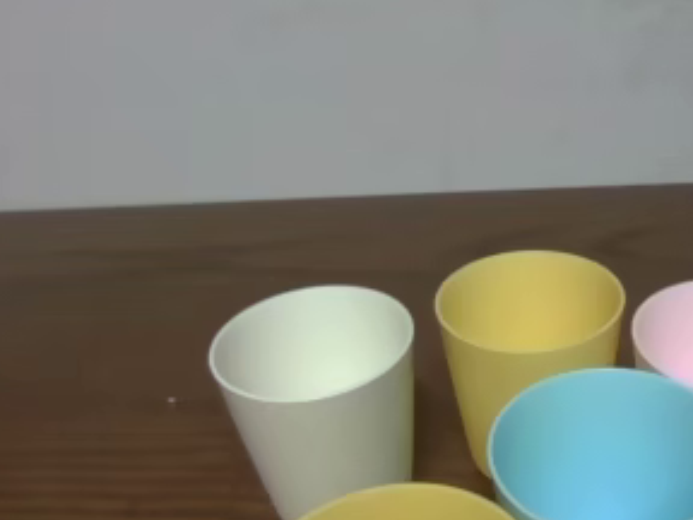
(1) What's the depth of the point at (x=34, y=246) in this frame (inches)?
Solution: 23.9 in
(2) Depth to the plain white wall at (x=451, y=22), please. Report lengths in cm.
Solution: 53.6 cm
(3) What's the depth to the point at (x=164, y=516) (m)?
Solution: 0.344 m
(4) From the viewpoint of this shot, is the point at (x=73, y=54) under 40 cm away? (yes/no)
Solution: no
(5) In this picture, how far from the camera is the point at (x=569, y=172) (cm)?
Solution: 57.2 cm
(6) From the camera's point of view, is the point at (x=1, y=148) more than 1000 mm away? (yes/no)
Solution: no
